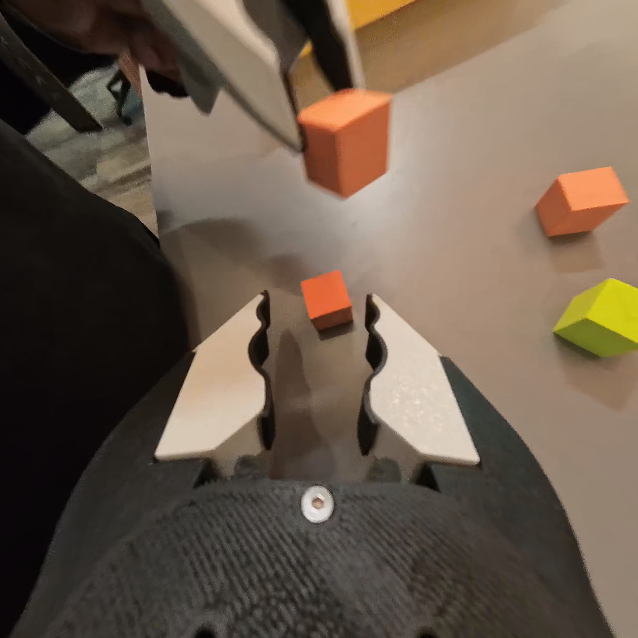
Input: Has the surface at (589, 542) got more than 0.09 m of space between it and the camera? True or false?
Output: True.
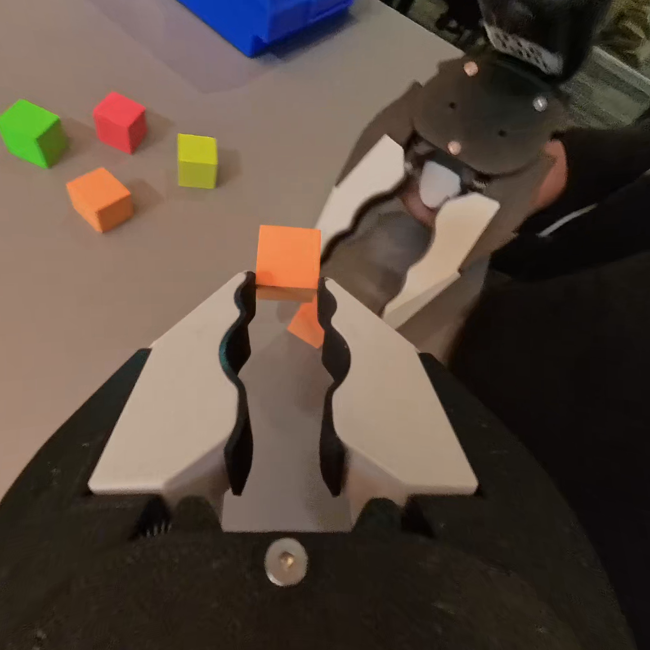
Input: Has the surface at (376, 381) got more than 0.05 m of space between it and the camera? True or false?
Output: True.
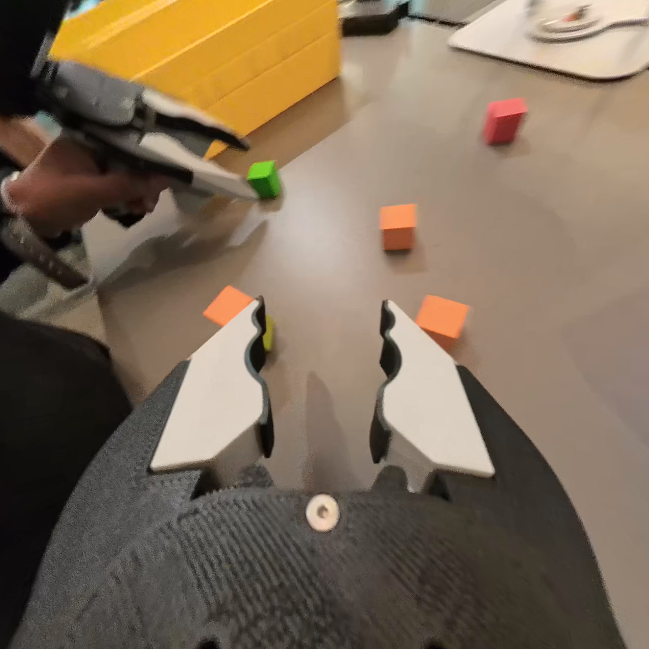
Input: Has the surface at (82, 181) got more than 0.15 m of space between it and the camera? True or false?
Output: True.
